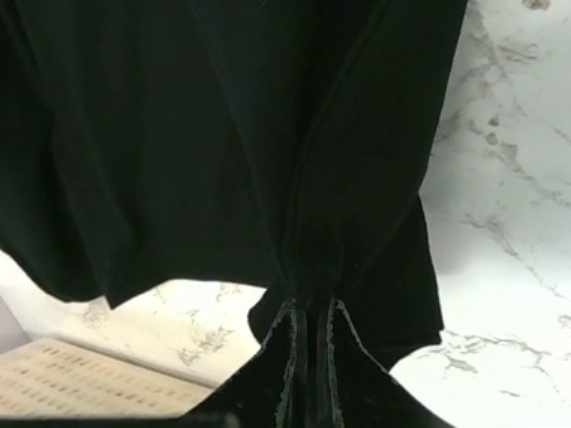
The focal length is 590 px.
Input: Tell me the distance between the surface at (460,394) and the surface at (5,98). Tell me briefly.
Output: About 250 millimeters, straight-line.
Input: Tell me the distance between the surface at (454,156) and the surface at (50,367). Tell me briefly.
Output: About 341 millimeters, straight-line.
Input: Tell me the distance between the surface at (102,71) and the surface at (47,347). Tell me briefly.
Output: About 274 millimeters, straight-line.
Input: the depth at the surface at (50,367)? Tell me briefly.
Output: About 414 millimeters.
Input: When you look at this picture and think about how far things are from the camera, which would you say is nearer, the surface at (460,394) or the surface at (47,347)? Tell me briefly.
Output: The surface at (460,394) is closer.
